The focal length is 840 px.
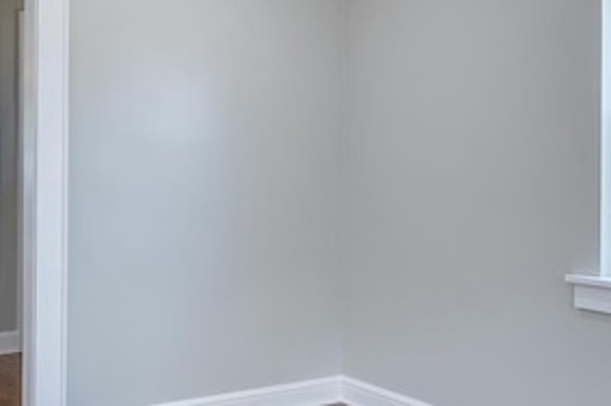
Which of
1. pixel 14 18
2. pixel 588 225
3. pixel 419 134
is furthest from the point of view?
pixel 14 18

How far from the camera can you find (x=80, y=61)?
3.62m

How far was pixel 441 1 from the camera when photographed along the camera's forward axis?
12.9ft

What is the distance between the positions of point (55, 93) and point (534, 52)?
201 centimetres

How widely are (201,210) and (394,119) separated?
3.42 feet

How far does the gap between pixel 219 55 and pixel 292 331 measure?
146cm

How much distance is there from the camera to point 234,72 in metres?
4.10

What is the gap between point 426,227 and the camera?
404 centimetres

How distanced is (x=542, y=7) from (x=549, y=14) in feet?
0.15

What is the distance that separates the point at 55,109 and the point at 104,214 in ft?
1.74

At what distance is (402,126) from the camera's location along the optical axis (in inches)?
163

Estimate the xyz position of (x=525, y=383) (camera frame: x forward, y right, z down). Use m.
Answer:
(3.60, 0.89, 0.74)

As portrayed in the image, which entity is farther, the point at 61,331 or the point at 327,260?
the point at 327,260

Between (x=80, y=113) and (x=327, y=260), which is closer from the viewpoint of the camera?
(x=80, y=113)

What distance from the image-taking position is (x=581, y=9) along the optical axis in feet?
11.0

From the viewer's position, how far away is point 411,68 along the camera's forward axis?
409cm

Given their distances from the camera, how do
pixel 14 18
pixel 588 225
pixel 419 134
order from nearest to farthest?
pixel 588 225 < pixel 419 134 < pixel 14 18

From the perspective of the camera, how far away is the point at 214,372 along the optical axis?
4122mm

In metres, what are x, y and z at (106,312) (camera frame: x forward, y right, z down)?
(3.76, -0.90, 0.49)

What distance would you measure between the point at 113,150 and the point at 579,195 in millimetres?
1966

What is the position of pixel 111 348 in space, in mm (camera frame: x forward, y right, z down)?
(3780, -885, 661)

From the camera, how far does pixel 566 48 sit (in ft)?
11.2

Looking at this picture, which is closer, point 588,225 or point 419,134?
point 588,225
